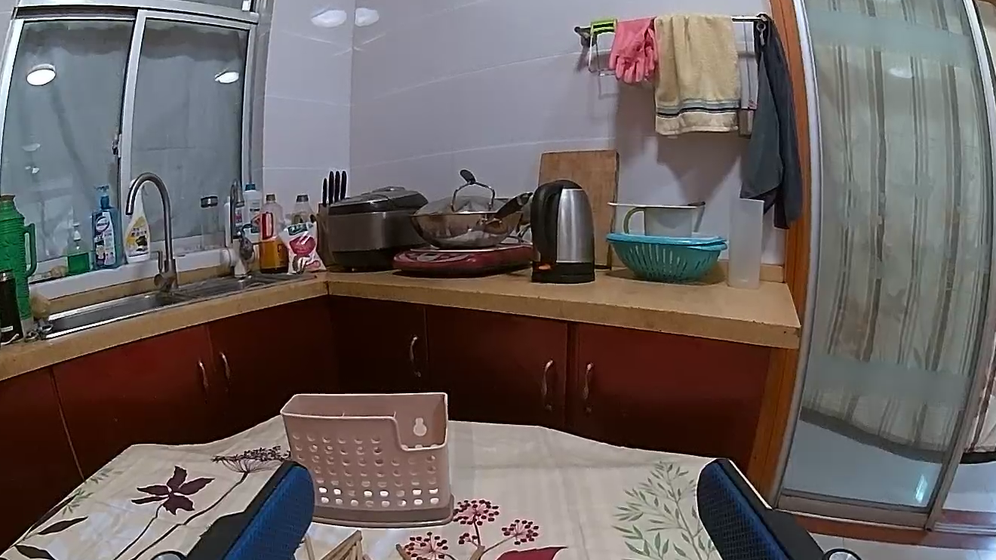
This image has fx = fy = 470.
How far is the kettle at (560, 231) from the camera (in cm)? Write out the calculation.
Actual size ≈ 14.3 cm
Edges: (532, 232), (594, 231)
Apparent size = √((594 - 532)² + (232 - 231)²) = 62 px
Depth = focal length × actual size / apparent size = 470 × 14.3 / 62 = 108.4 cm
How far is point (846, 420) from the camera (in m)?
1.27
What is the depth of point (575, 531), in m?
0.50
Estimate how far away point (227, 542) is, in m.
0.07
